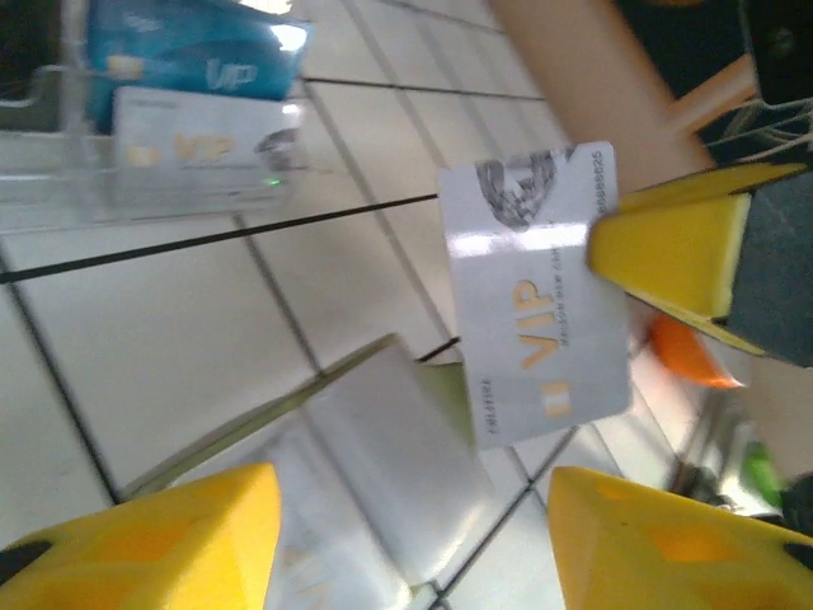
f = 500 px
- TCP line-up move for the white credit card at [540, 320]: 3.9 cm to the right; 0.1 cm up
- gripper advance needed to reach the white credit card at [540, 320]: 6.5 cm
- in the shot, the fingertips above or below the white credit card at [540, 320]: below
